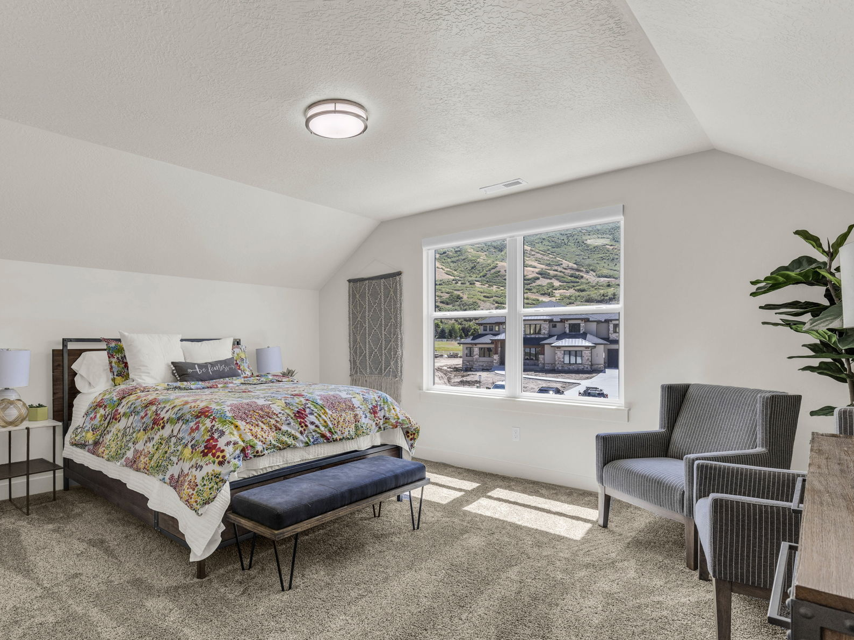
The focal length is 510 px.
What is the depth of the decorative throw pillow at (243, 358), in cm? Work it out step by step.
Endpoints: (236, 341), (246, 377)
Real span: about 35.1 cm
Span in pixels = sqrt((246 - 236)^2 + (377 - 341)^2) = 37 px
Depth = focal length * real span / span in pixels = 510 * 35.1 / 37 = 483.8 cm
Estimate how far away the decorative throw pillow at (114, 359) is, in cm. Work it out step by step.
Endpoints: (109, 338), (121, 384)
Real span: about 38.8 cm
Span in pixels = sqrt((121 - 109)^2 + (384 - 338)^2) = 48 px
Depth = focal length * real span / span in pixels = 510 * 38.8 / 48 = 412.2 cm
